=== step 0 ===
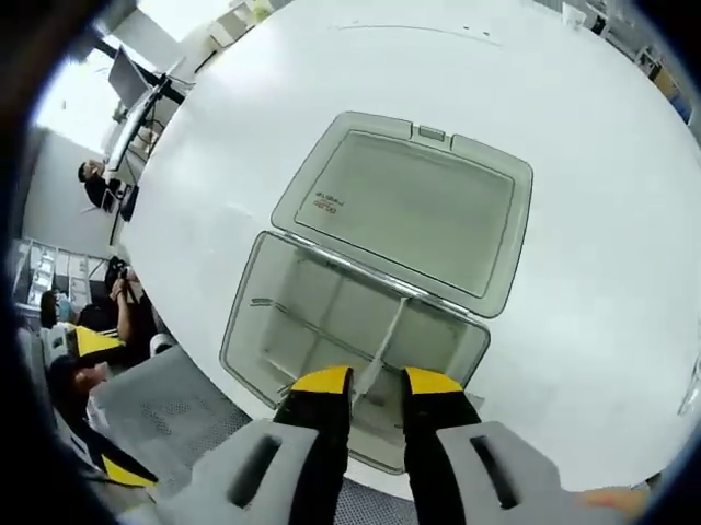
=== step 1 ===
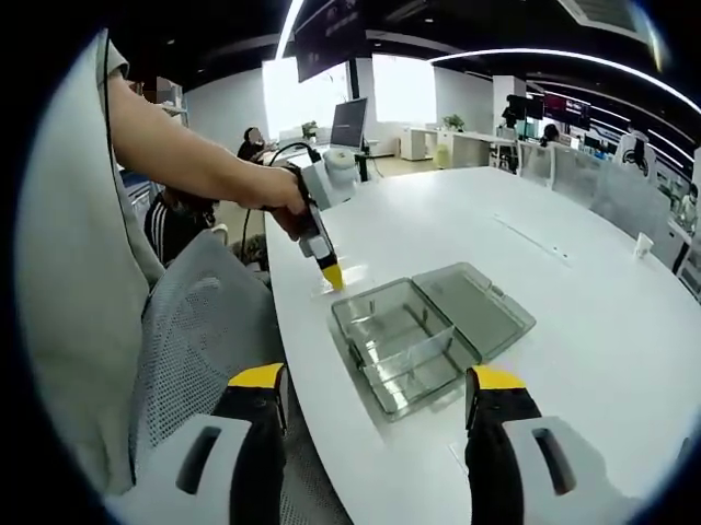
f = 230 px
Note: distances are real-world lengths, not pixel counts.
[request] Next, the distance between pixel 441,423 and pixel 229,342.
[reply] 27.5 cm
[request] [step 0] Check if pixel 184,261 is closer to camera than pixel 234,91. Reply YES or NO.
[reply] YES
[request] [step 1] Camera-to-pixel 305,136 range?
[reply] 234.2 cm
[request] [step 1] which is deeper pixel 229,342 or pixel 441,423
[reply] pixel 229,342
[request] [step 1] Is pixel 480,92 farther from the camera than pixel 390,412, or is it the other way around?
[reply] pixel 480,92
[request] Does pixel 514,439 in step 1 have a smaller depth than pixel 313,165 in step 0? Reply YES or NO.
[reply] YES
